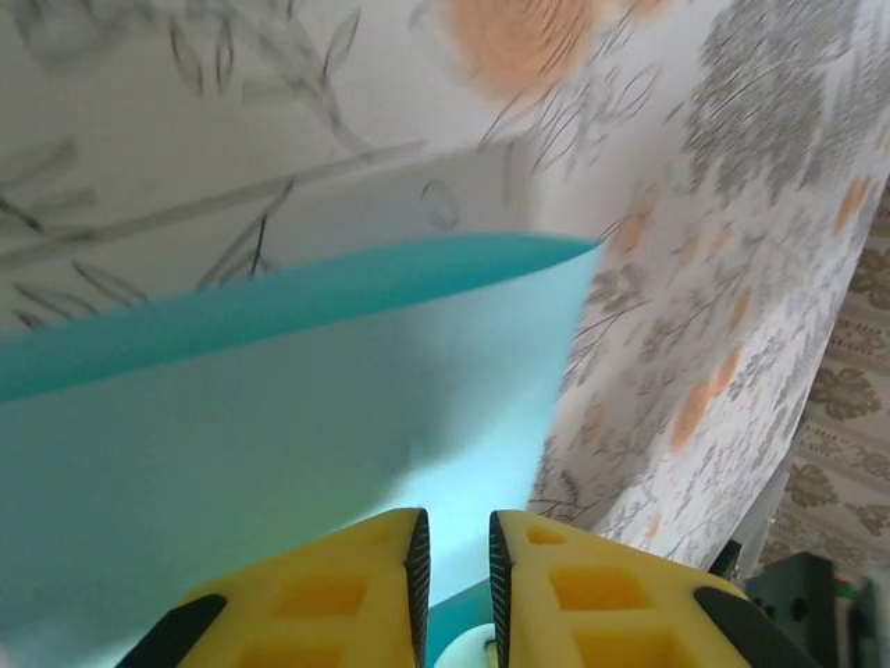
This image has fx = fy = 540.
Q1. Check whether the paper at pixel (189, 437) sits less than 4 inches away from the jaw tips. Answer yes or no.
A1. Yes.

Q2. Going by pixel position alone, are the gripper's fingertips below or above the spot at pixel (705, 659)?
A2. Above.

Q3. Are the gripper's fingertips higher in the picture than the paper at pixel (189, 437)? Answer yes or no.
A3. No.

